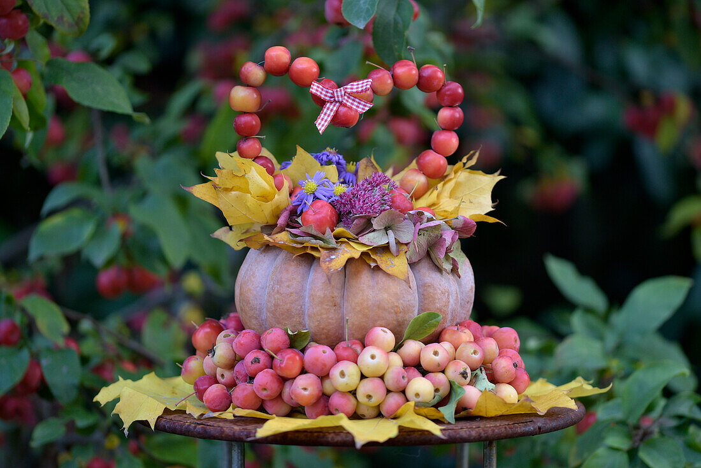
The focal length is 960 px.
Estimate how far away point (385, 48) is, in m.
0.94
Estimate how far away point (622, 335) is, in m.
1.13
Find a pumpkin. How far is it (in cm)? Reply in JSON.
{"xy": [344, 294], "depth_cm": 79.3}
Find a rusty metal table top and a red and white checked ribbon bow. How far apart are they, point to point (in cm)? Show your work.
Rusty metal table top: pixel (404, 437), depth: about 71.8 cm
Red and white checked ribbon bow: pixel (339, 99), depth: about 84.4 cm
Gap in the image plane: about 27.4 cm
Depth gap = 84.4 - 71.8 = 12.6 cm
Distance = sqrt(gap in the image plane^2 + depth gap^2) = sqrt(27.4^2 + 12.6^2) = 30.2 cm
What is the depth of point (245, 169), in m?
0.82
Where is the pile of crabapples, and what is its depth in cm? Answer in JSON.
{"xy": [350, 370], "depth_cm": 75.1}
